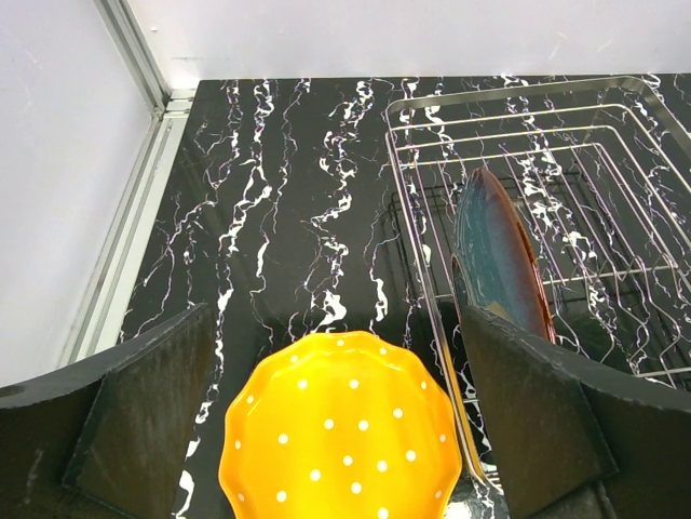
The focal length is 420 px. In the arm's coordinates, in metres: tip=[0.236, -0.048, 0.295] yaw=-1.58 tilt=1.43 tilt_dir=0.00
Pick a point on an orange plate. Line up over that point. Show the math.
Orange plate: at (339, 424)
Where the gripper would land: (353, 441)
Error right in the image ~ -0.012 m
Error up in the image ~ 0.014 m
Image right, in the arm's axes = (cos(yaw), sin(yaw)) = (cos(-1.58), sin(-1.58)) = (-0.009, -1.000)
Image up, in the arm's axes = (-sin(yaw), cos(yaw)) = (1.000, -0.009)
Move = error right * image right + error up * image up = -0.012 * (-0.009, -1.000) + 0.014 * (1.000, -0.009) = (0.014, 0.012) m
Target = tip + move = (0.236, -0.048) + (0.014, 0.012) = (0.250, -0.036) m
Distance to move = sqrt(0.014**2 + 0.012**2) = 0.018 m
Lined up before the move (within 0.02 m)? 0.018 < 0.02, so yes
